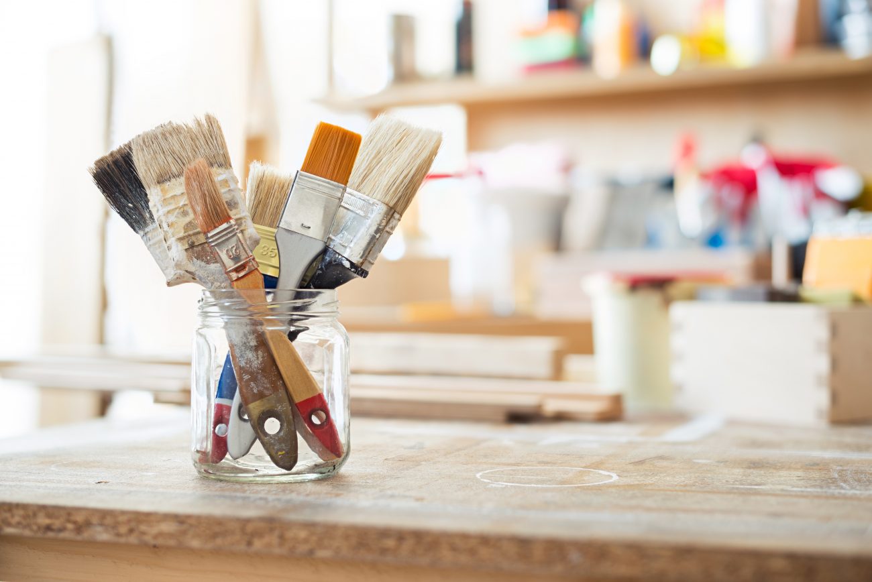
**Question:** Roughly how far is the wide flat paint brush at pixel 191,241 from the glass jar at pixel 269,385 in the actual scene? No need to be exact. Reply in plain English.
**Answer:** Between the wide flat paint brush at pixel 191,241 and the glass jar at pixel 269,385, the distance is 98mm.

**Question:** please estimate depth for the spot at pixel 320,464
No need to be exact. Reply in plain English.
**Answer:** Relative to the camera, the spot at pixel 320,464 sits at a depth of 883mm.

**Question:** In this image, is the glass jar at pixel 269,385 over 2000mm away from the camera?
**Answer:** no

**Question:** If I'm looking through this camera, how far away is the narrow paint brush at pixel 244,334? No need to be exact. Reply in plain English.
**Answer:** The scene depth at the narrow paint brush at pixel 244,334 is 870mm.

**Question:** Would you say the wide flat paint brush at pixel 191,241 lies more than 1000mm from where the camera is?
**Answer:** no

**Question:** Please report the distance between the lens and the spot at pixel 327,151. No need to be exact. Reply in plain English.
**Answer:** Measured from the camera, the spot at pixel 327,151 is 872mm away.

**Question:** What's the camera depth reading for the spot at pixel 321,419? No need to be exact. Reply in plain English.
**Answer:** The distance from the camera to the spot at pixel 321,419 is 877mm.

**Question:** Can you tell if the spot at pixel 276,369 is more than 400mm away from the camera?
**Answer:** yes

